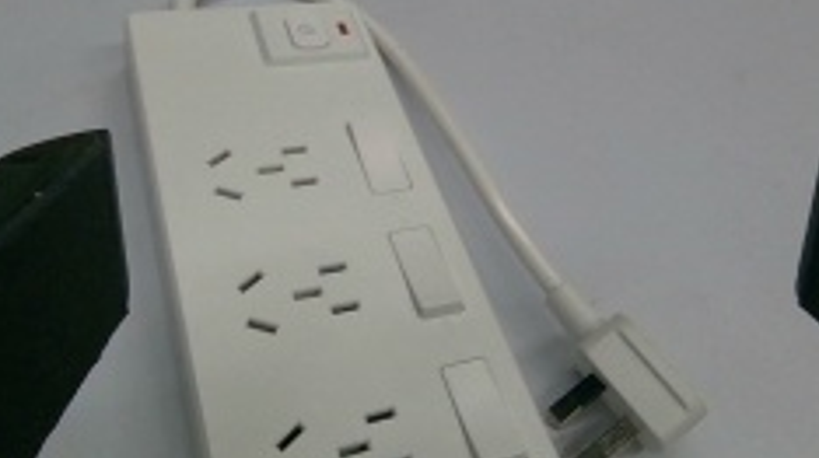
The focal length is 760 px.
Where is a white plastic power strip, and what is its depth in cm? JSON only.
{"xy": [337, 316], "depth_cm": 20.7}
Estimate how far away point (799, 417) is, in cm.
24.6
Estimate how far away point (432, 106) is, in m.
0.279
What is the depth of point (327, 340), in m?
0.202
